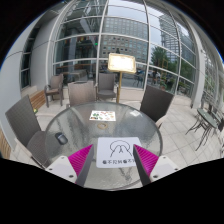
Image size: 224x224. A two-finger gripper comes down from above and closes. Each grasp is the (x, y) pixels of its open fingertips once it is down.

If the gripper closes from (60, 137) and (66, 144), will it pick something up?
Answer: No

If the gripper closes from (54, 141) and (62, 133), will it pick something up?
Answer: Yes

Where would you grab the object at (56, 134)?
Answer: [[57, 143], [64, 135]]

